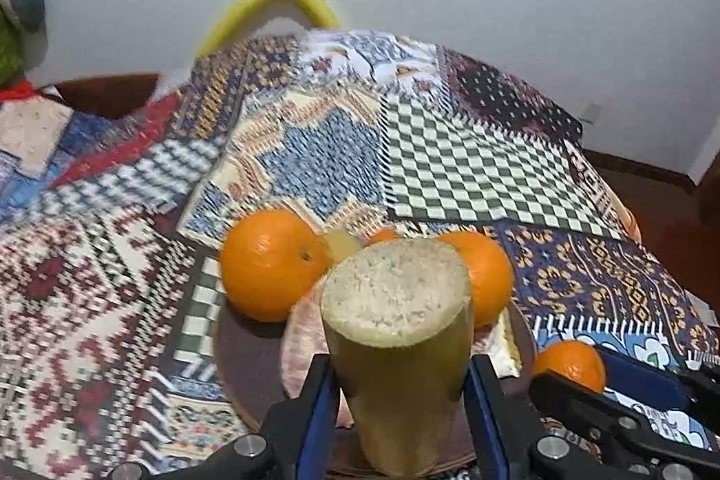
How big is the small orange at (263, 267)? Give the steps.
Physical size ≈ 6.2 cm
Edges: (232, 303), (303, 221)
Size in pixels = √((303 − 232)² + (303 − 221)²) = 108 px
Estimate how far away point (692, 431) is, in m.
0.258
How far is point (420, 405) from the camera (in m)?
0.110
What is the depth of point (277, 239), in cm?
22.4
